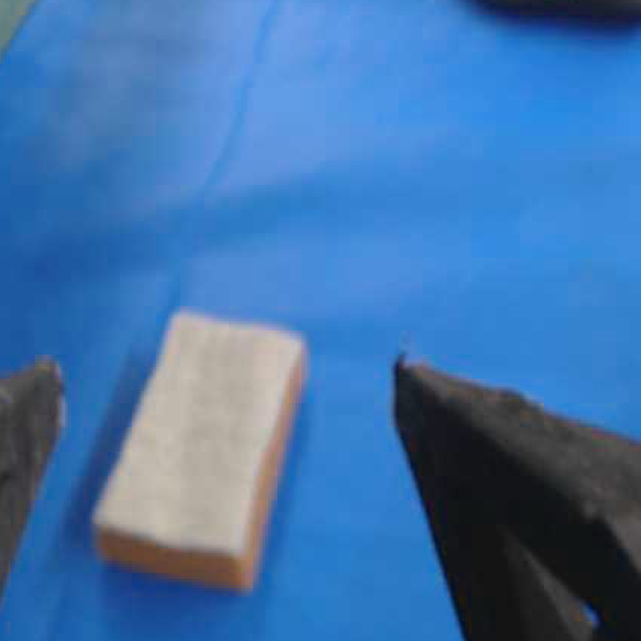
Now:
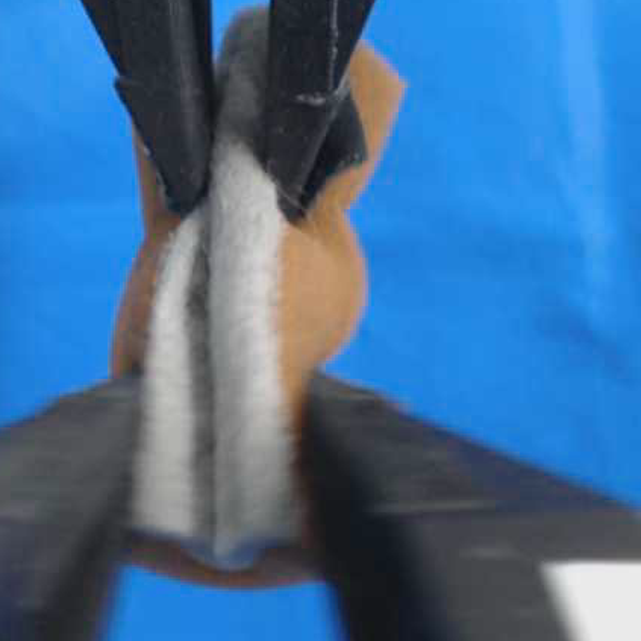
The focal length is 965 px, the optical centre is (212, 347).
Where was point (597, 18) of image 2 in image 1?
out of view
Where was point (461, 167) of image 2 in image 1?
out of view
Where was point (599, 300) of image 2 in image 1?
out of view
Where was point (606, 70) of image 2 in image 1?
out of view
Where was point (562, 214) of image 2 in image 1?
out of view
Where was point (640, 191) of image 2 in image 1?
out of view
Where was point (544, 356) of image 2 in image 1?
out of view
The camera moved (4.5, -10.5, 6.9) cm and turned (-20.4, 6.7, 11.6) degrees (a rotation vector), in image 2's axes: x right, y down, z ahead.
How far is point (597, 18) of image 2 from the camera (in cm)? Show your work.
In image 1: out of view, so can't triangulate
Depth: about 31.9 cm
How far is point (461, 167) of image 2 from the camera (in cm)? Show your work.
In image 1: out of view, so can't triangulate
Depth: about 30.8 cm
